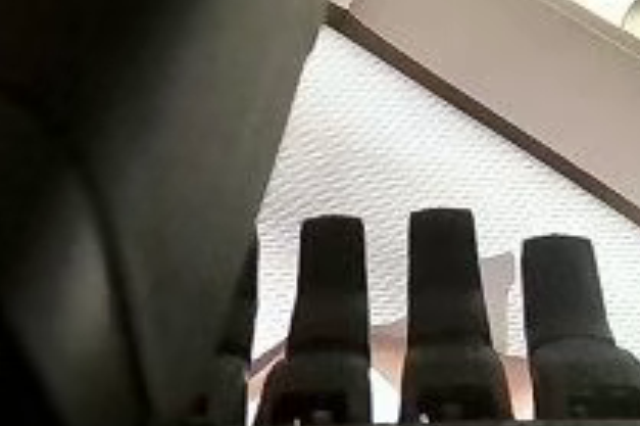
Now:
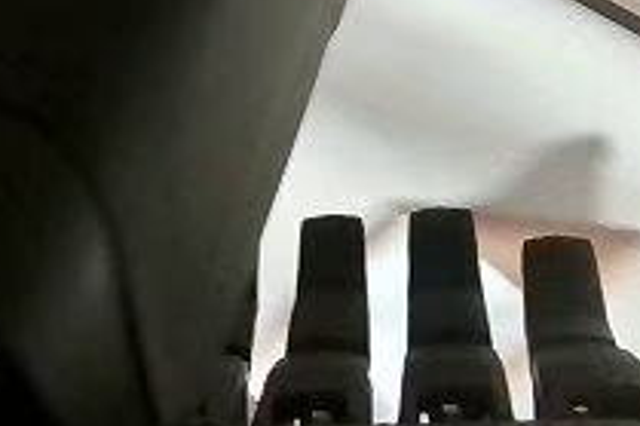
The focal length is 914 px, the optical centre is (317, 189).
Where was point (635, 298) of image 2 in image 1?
hidden
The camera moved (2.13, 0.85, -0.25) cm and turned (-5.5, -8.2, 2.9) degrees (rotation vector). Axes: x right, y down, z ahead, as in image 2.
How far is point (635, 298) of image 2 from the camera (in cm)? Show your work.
In image 1: hidden, so can't triangulate
Estimated depth ≈ 32.0 cm
